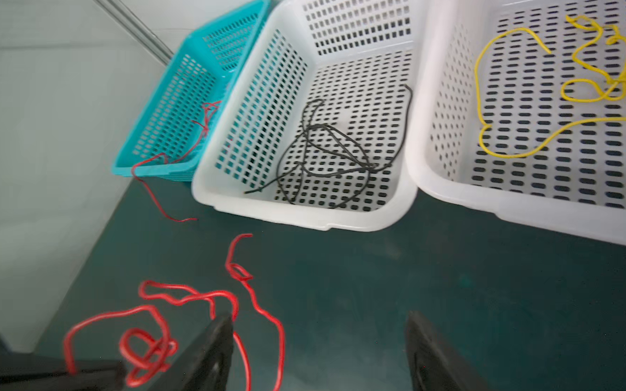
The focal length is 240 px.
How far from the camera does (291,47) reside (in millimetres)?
411

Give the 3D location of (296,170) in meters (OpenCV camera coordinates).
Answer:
(-0.024, -0.037, 0.365)

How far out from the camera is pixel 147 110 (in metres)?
0.482

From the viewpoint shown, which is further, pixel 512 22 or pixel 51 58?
pixel 51 58

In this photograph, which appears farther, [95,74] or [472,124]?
[95,74]

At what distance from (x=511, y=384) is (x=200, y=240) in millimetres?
419

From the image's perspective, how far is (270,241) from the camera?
0.343m

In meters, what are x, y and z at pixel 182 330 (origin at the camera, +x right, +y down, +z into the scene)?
(-0.190, 0.183, 0.357)

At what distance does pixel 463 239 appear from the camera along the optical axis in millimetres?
235

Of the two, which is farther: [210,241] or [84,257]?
[84,257]

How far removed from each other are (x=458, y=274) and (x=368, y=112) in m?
0.226

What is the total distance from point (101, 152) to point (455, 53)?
30.01 inches

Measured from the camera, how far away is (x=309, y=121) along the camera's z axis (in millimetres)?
393

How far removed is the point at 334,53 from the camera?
1.374ft

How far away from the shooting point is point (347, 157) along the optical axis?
0.324 meters

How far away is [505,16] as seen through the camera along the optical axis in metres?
0.299

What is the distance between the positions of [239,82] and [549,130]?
0.374 metres

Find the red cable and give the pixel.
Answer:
(282, 337)
